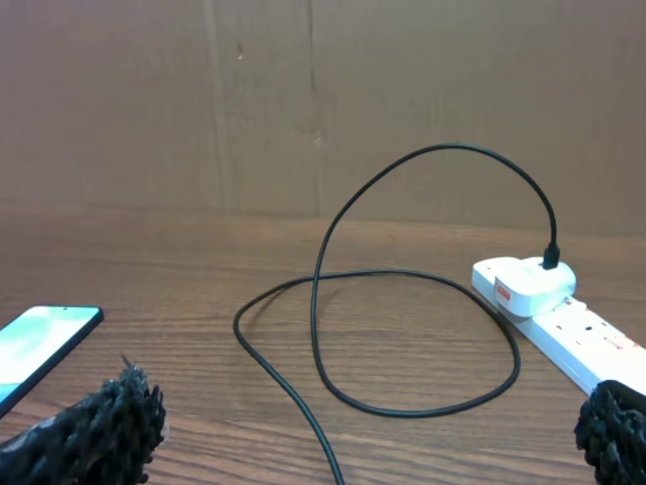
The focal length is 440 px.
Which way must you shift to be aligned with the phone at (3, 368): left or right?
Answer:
Left
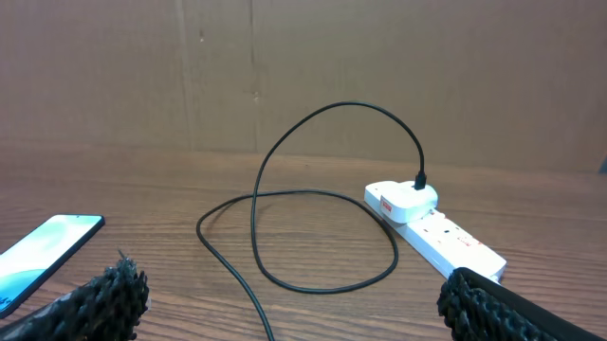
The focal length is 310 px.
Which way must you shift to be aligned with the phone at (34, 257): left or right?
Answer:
Left
